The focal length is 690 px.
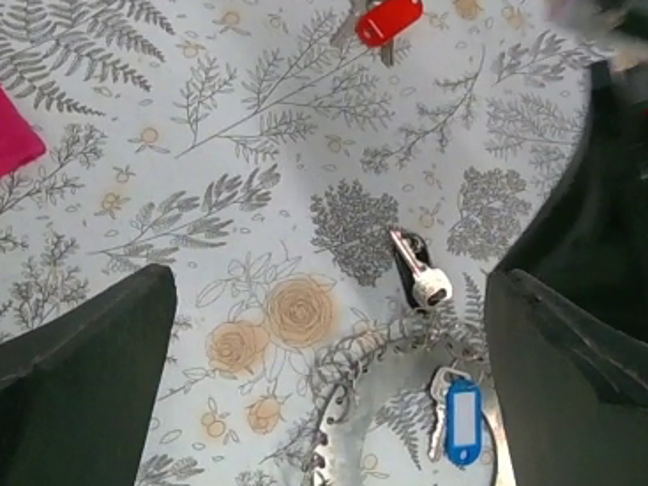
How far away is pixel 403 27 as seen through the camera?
0.427 metres

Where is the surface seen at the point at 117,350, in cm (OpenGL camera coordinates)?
(-3.4, -1.8, -11.5)

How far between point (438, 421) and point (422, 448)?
0.017 meters

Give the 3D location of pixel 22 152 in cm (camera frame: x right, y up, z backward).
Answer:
(-15.0, 4.5, -34.2)

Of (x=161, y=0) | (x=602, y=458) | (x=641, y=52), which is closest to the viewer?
(x=602, y=458)

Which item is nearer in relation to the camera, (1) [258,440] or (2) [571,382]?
(2) [571,382]

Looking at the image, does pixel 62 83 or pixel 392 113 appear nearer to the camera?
pixel 62 83

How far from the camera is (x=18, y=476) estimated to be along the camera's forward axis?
0.269 feet

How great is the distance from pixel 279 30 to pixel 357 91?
5.9 cm

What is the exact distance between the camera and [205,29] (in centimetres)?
39.4

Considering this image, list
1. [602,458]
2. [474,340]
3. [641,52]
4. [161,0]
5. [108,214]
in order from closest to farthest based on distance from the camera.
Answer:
[602,458]
[641,52]
[108,214]
[161,0]
[474,340]

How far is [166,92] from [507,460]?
0.290 metres

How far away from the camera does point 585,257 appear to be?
0.247m

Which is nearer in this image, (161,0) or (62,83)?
(62,83)

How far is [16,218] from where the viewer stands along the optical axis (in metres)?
0.346

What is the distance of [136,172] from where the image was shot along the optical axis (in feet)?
1.209

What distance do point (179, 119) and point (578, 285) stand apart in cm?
23.1

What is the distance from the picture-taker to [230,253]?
37.8cm

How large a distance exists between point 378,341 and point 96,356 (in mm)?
302

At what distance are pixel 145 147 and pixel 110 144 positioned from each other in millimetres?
18

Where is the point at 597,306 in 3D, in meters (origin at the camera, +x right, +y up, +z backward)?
(0.105, -0.024, -0.263)

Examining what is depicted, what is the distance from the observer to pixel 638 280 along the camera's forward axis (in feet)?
0.787

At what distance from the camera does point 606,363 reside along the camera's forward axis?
9.2 centimetres
